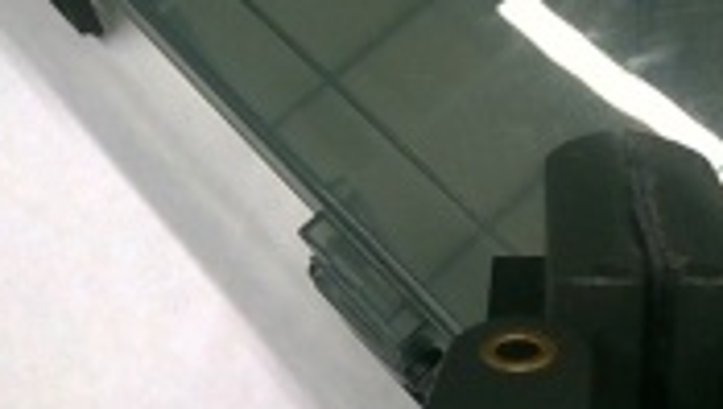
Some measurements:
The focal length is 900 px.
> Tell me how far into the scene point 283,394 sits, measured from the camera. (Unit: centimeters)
I'd say 16.3 cm.
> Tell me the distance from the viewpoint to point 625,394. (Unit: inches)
3.0 in, roughly.
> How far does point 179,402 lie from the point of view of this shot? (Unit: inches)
About 6.6 in from the camera.
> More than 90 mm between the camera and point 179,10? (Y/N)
Y
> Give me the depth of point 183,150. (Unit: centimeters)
Somewhere near 19.2 cm.
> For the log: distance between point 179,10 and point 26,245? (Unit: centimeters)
I get 6.7 cm.
